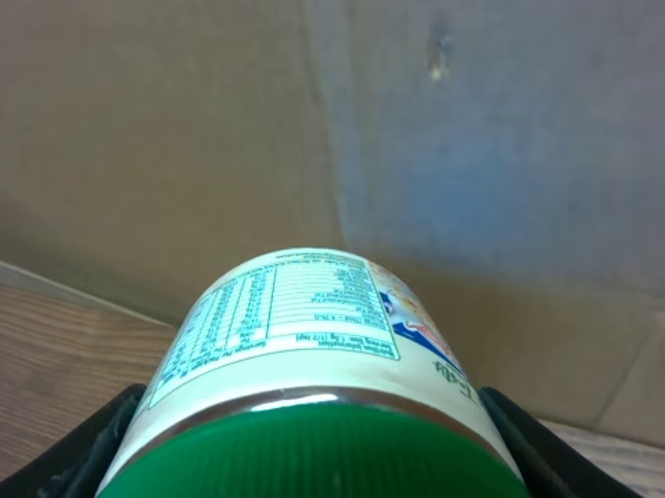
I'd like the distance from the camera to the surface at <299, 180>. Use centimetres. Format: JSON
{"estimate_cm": 22}

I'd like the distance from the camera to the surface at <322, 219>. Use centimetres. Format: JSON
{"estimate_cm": 23}

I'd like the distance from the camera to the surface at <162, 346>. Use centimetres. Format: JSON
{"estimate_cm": 36}

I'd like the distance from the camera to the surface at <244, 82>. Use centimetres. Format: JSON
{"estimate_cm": 19}

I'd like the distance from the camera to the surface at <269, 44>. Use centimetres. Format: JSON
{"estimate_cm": 17}

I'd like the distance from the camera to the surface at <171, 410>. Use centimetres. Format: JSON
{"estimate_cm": 7}

